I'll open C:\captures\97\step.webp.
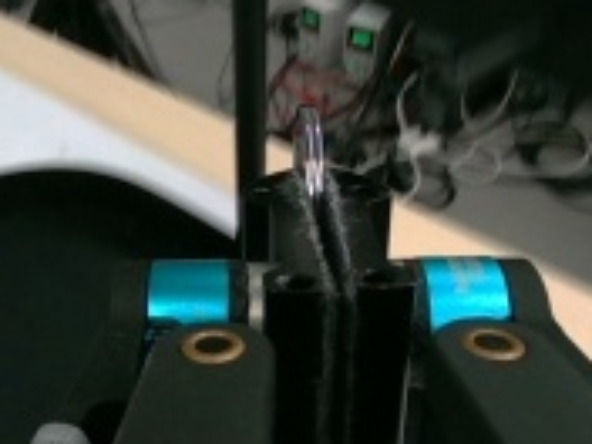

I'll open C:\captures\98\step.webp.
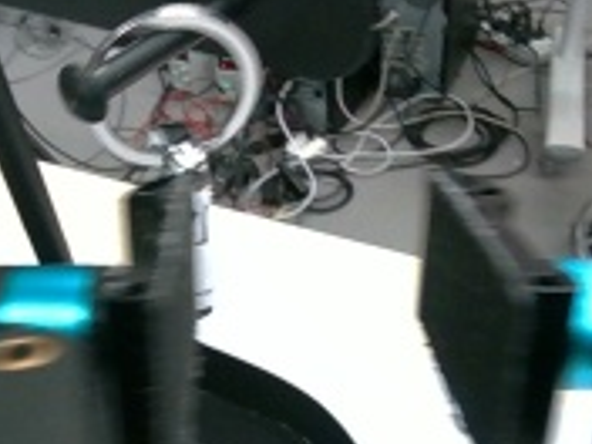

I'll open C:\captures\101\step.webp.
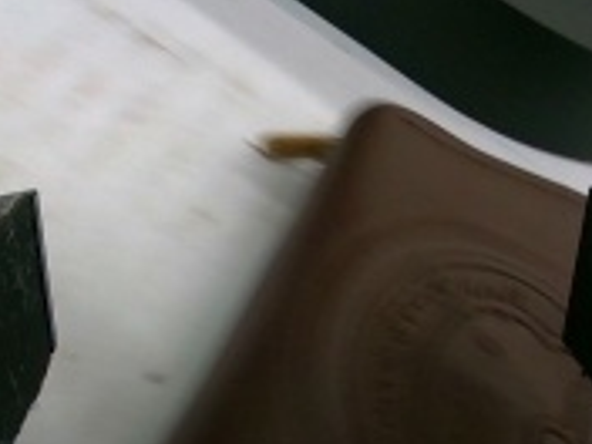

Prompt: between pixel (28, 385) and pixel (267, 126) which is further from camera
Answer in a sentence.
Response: Of pixel (28, 385) and pixel (267, 126), the one sitting further away is pixel (267, 126).

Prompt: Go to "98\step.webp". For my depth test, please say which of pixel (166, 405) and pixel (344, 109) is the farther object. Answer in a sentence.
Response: Checking pixel (166, 405) against pixel (344, 109), the farther from the camera turns out to be pixel (344, 109).

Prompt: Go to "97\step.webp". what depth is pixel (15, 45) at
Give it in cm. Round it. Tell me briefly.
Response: The camera's distance to pixel (15, 45) comes out to 56 cm.

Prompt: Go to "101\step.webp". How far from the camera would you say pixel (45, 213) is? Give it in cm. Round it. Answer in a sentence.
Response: The estimated depth of pixel (45, 213) from the camera is 13 cm.

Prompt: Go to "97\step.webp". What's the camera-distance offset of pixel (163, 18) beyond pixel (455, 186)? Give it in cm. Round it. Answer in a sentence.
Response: The additional distance from the camera to pixel (163, 18), beyond pixel (455, 186), is 61 cm.

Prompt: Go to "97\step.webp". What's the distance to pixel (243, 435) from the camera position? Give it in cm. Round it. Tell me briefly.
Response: From the lens, pixel (243, 435) is about 6 cm away.

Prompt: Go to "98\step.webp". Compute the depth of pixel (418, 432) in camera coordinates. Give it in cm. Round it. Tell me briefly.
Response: Along the camera's viewing axis, pixel (418, 432) is 26 cm out.

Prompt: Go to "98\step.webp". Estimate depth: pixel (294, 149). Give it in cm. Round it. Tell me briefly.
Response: The distance between the lens and pixel (294, 149) is 147 cm.

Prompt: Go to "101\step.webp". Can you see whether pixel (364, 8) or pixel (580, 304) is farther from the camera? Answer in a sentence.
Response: Between pixel (364, 8) and pixel (580, 304), the greater distance from the camera belongs to pixel (364, 8).

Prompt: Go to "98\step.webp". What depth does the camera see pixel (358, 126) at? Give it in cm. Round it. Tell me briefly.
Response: The range from the camera to pixel (358, 126) is 161 cm.

